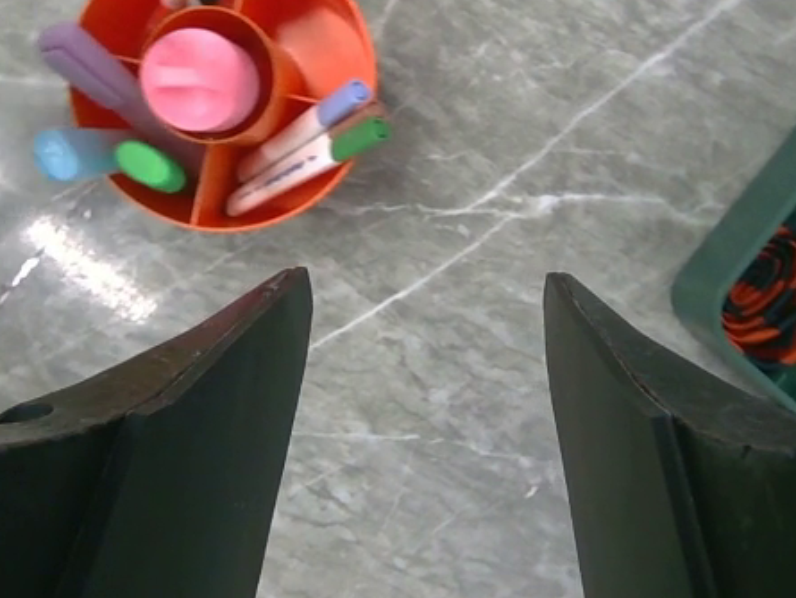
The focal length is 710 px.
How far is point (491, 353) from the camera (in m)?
0.453
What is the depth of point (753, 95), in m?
0.471
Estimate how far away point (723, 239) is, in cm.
43.3
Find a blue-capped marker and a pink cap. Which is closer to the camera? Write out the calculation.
Blue-capped marker: at (353, 95), depth ≈ 32.2 cm
Pink cap: at (197, 77), depth ≈ 28.0 cm
Depths: 28.0 < 32.2
Closer: pink cap
